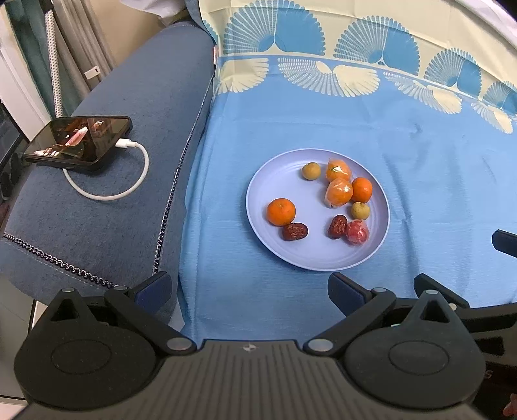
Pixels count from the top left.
With the gripper opened to 1.7 centimeters, will the orange at (280, 209) fit between the fingers?
no
which one is more distant the large wrinkled brown date at (293, 231) or the plate at (279, 178)
plate
In this picture, how far from the camera is the phone at (78, 143)? I need it in cm.
20.0
